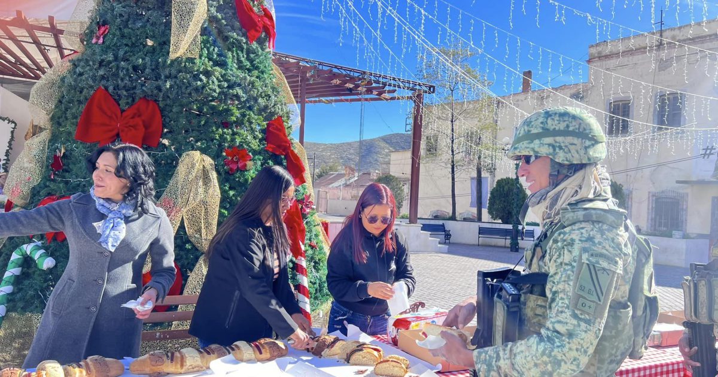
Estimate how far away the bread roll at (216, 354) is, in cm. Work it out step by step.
Opposite edges: (202, 352), (229, 352)
Actual size ≈ 13.0 cm
Apparent size = 229 - 202 = 27 px
Focal length ≈ 480 px
Depth = focal length * actual size / apparent size = 480 * 13.0 / 27 = 231.1 cm
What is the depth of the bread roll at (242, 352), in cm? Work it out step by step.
Opposite edges: (231, 352), (254, 352)
Actual size ≈ 11.1 cm
Apparent size = 254 - 231 = 23 px
Depth = focal length * actual size / apparent size = 480 * 11.1 / 23 = 231.7 cm
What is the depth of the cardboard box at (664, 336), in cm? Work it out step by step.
Opposite edges: (650, 334), (682, 334)
Actual size ≈ 19.7 cm
Apparent size = 682 - 650 = 32 px
Depth = focal length * actual size / apparent size = 480 * 19.7 / 32 = 295.5 cm
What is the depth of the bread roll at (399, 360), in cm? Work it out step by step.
Opposite edges: (384, 357), (409, 367)
Actual size ≈ 12.6 cm
Apparent size = sqrt((409 - 384)^2 + (367 - 357)^2) = 27 px
Depth = focal length * actual size / apparent size = 480 * 12.6 / 27 = 224.0 cm
